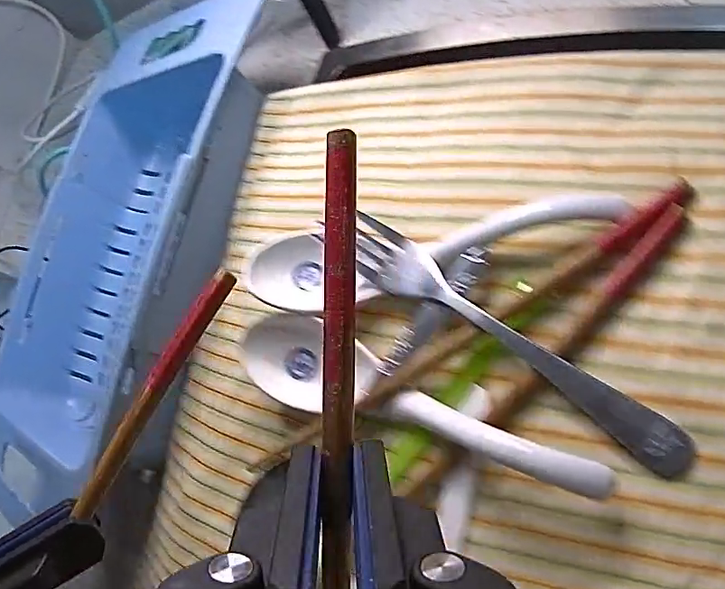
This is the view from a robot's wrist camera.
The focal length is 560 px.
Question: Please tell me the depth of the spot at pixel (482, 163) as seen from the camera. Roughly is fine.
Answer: The spot at pixel (482, 163) appears at a camera distance of 10 inches.

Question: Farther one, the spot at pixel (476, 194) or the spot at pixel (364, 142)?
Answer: Between the spot at pixel (364, 142) and the spot at pixel (476, 194), the one that lies farther from the camera is the spot at pixel (364, 142).

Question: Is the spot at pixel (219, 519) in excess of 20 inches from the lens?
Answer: no

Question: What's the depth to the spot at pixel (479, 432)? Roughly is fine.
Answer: The spot at pixel (479, 432) lies at roughly 7 inches from the camera.

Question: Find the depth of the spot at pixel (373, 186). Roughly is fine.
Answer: Measured from the camera, the spot at pixel (373, 186) is 11 inches away.

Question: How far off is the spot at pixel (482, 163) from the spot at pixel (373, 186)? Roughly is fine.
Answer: distance from the spot at pixel (373, 186) to the spot at pixel (482, 163) is roughly 2 inches

